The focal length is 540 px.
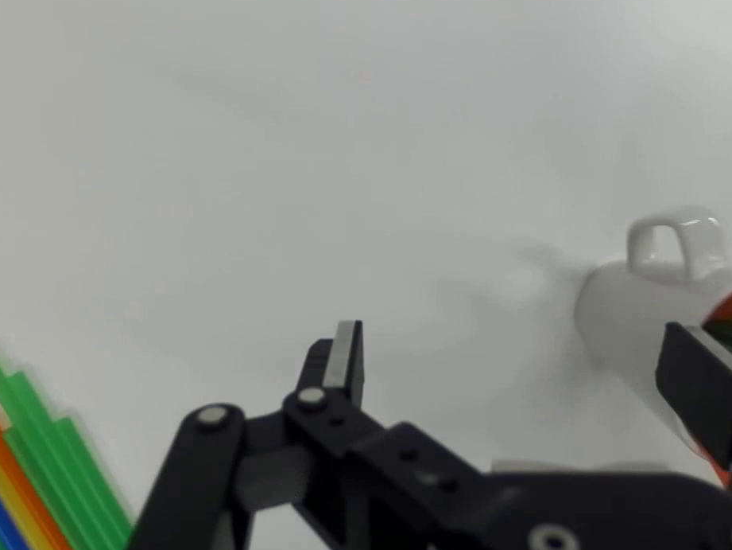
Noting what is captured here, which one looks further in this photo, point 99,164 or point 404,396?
point 404,396

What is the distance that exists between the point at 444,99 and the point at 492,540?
0.252 m

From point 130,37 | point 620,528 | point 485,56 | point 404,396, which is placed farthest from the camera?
point 404,396

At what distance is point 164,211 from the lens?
28.1 centimetres

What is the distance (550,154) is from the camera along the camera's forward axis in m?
0.299

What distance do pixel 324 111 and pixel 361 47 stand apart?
3.7cm

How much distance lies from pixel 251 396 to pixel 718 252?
24.3cm

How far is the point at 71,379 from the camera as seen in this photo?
0.963 ft

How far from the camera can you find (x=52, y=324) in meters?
0.287

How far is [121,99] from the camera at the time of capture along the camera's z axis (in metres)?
0.268

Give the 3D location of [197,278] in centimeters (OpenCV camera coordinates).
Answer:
(-8.7, 0.2, 29.0)

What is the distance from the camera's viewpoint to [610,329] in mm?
275

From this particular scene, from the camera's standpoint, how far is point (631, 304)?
0.855ft

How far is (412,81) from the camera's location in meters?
0.282

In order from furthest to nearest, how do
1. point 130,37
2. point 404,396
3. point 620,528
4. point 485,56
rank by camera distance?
point 404,396 → point 485,56 → point 130,37 → point 620,528

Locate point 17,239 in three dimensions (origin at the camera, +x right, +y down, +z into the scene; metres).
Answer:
(-0.168, -0.017, 0.276)

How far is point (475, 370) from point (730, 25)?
24.5cm

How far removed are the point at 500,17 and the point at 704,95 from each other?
0.429 feet

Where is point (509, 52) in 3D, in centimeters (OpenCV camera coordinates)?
(7.6, -11.8, 28.4)

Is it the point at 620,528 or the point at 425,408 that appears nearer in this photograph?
the point at 620,528

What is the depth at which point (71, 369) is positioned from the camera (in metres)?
0.292

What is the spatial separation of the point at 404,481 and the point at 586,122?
0.270 metres

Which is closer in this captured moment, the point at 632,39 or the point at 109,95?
the point at 109,95
